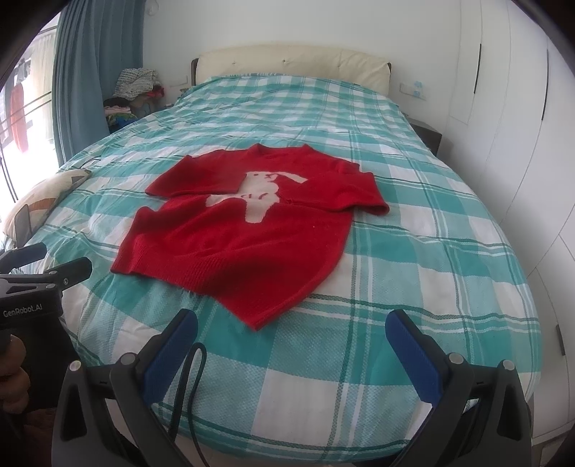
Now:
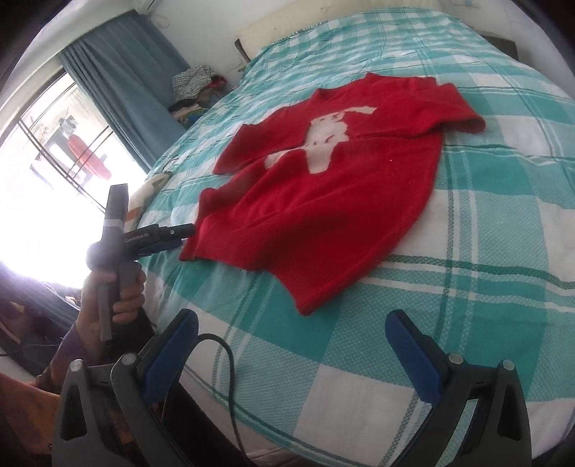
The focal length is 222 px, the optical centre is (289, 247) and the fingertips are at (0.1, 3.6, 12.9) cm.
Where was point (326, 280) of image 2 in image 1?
[267, 307]
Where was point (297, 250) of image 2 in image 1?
[241, 282]
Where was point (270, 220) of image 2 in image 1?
[218, 255]
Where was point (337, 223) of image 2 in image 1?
[274, 266]
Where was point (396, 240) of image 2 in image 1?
[318, 284]
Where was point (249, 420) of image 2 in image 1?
[203, 428]
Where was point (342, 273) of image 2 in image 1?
[281, 302]
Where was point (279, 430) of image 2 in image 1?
[236, 432]
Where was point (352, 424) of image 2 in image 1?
[300, 415]
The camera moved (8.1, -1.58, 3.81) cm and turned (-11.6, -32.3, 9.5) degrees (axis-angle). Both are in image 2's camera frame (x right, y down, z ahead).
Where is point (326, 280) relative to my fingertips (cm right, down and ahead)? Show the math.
Same point in image 1: (267, 307)
Lens distortion: small
With the camera's turn undone = (267, 307) rotated by (11.6, 32.3, -9.5) degrees = (406, 256)
Shift in x = 406 - 326 = 80 px
Pixels from centre = 406 - 289 = 117 px
Depth = (focal length * move right - pixels from centre * move ahead) / shift = (222 * 8.1 - 117 * 3.81) / 80 = (1798.2 - 445.77) / 80 = 1352.43 / 80 = 16.9 cm
Right of the camera = (x - centre x) * depth / focal length = (326 - 289) * 16.9 / 222 = 2.8 cm
Down from the camera = (y - centre y) * depth / focal length = (280 - 247) * 16.9 / 222 = 2.5 cm
Offset = (right, down, depth) - fingertips = (2.8, 2.5, 16.9) - (0.1, 3.6, 12.9) = (2.7, -1.1, 4.0) cm
Between the fingers? no
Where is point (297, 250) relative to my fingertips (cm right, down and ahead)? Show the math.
Same point in image 1: (241, 282)
Lens distortion: small
With the camera's turn undone = (241, 282) rotated by (11.6, 32.3, -9.5) degrees = (373, 233)
Shift in x = 373 - 297 = 76 px
Pixels from centre = 373 - 289 = 84 px
Depth = (focal length * move right - pixels from centre * move ahead) / shift = (222 * 8.1 - 84 * 3.81) / 76 = (1798.2 - 320.04) / 76 = 1478.16 / 76 = 19.4 cm
Right of the camera = (x - centre x) * depth / focal length = (297 - 289) * 19.4 / 222 = 0.7 cm
Down from the camera = (y - centre y) * depth / focal length = (250 - 247) * 19.4 / 222 = 0.3 cm
Offset = (right, down, depth) - fingertips = (0.7, 0.3, 19.4) - (0.1, 3.6, 12.9) = (0.6, -3.3, 6.5) cm
Between the fingers? no
